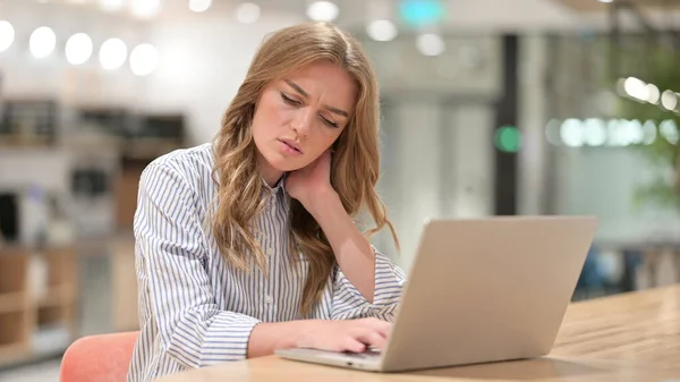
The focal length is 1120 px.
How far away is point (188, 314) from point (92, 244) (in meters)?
7.56

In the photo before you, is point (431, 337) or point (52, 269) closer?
point (431, 337)

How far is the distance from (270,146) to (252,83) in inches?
5.6

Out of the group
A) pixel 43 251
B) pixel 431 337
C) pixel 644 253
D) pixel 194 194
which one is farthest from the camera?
pixel 644 253

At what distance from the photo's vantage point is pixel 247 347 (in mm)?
1732

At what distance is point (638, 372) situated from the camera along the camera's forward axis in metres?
1.64

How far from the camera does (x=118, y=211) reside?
1188cm

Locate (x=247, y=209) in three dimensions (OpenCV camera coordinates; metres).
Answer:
(-0.17, 0.03, 2.06)

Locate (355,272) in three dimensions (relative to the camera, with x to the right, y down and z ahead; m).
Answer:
(0.03, 0.16, 2.15)

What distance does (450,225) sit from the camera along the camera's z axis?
146cm

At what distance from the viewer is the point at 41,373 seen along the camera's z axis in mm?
7492

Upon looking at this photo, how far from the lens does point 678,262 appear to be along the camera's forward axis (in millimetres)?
9836

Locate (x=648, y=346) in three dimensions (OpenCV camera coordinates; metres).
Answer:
(0.54, 0.27, 1.96)

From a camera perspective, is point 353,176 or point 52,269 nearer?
point 353,176

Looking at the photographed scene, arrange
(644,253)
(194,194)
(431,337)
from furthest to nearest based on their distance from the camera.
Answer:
(644,253) → (194,194) → (431,337)

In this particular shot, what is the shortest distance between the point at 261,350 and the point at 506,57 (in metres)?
10.4

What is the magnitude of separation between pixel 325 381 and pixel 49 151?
8.28 meters

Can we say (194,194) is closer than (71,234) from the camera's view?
Yes

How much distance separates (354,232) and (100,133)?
9.17 metres

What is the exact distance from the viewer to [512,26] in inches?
462

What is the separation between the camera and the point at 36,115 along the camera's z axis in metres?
9.43

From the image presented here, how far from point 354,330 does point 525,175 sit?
1045cm

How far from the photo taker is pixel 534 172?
38.9 ft
